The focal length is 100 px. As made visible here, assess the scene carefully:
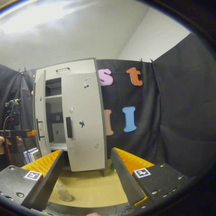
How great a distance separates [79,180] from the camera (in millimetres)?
590

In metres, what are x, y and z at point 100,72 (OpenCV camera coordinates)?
(-0.070, -0.487, 1.086)

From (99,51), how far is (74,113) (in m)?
2.428

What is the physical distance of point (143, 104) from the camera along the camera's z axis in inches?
45.41

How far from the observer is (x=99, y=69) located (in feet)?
3.600

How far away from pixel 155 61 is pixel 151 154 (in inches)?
58.18

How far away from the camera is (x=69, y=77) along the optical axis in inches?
25.67

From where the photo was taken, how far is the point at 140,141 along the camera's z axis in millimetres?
1107

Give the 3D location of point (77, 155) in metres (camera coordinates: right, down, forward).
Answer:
(-0.204, 0.388, 0.594)

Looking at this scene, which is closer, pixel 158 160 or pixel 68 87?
pixel 68 87

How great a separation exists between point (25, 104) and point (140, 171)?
1.161 metres

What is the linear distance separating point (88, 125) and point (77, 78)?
40.0 cm

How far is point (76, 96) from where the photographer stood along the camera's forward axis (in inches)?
25.33

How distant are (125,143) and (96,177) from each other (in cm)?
56.3

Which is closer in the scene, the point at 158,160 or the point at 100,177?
the point at 100,177

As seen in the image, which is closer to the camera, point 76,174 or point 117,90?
point 76,174

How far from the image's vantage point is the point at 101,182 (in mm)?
584

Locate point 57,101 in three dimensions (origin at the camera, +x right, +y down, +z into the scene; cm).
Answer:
(-48.6, -7.5, 84.4)

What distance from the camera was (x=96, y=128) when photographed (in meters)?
0.639

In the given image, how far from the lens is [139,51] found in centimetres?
160.0

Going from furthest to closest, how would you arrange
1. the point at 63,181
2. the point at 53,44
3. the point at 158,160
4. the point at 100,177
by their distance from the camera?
the point at 53,44 > the point at 158,160 > the point at 100,177 > the point at 63,181

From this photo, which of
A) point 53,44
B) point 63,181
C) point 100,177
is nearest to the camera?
point 63,181

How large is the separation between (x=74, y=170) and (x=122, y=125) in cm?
73.4
